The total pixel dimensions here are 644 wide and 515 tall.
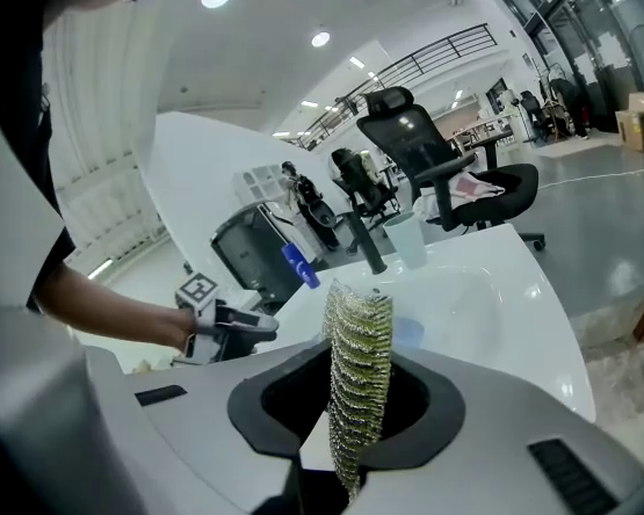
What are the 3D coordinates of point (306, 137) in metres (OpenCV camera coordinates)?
(-0.634, -4.153, 5.442)

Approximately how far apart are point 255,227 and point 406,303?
1447 mm

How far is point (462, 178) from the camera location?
1.451 ft

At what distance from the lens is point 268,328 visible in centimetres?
30.4

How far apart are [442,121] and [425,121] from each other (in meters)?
4.509

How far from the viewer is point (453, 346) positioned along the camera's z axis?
18.6cm

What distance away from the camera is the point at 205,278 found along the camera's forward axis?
11.89 inches

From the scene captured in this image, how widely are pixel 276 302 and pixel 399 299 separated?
4.989ft

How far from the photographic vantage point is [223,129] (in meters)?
2.705

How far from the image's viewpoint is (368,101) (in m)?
0.700

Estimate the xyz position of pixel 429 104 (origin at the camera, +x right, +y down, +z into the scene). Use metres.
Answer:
(2.696, -4.106, 3.193)

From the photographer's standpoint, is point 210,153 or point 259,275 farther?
point 210,153

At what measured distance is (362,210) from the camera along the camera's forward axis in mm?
2006

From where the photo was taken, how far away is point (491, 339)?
15.1cm

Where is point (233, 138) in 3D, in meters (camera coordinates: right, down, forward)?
(-1.723, -2.199, 2.829)

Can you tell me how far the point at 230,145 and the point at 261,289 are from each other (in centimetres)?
278.2

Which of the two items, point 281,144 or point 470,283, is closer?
point 470,283

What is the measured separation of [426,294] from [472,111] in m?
5.658

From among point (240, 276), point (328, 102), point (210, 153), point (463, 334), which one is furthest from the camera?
point (328, 102)

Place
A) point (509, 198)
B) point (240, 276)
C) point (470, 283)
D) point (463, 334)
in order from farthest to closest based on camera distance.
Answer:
point (240, 276) > point (509, 198) > point (470, 283) > point (463, 334)

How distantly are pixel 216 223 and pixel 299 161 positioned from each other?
99.75 inches

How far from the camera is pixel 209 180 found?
240.1 cm

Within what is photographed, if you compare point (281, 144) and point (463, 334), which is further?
point (281, 144)
